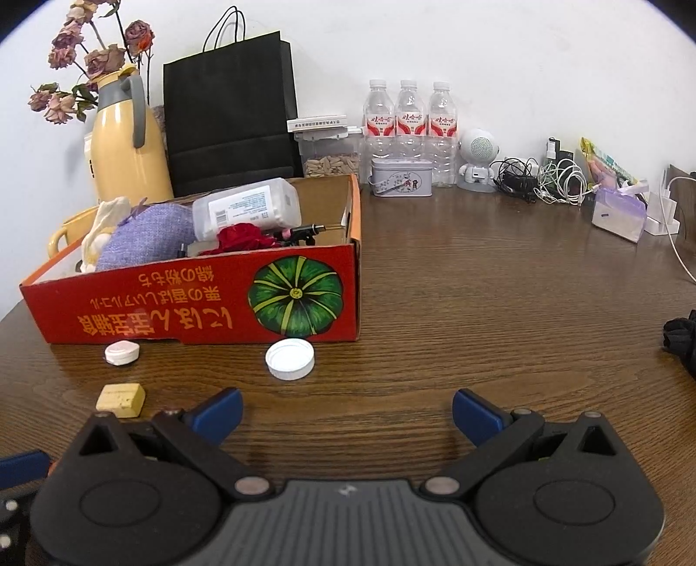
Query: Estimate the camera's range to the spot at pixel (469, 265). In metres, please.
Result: Approx. 0.304 metres
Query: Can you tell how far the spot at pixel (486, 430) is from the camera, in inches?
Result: Approx. 3.9 inches
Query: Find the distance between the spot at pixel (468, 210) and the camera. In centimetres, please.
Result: Approx. 46.3 centimetres
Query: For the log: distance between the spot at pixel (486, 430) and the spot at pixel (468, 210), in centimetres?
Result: Approx. 43.8 centimetres
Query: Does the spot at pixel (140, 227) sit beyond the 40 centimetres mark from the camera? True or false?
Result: False
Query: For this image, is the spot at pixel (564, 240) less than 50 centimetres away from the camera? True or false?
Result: True
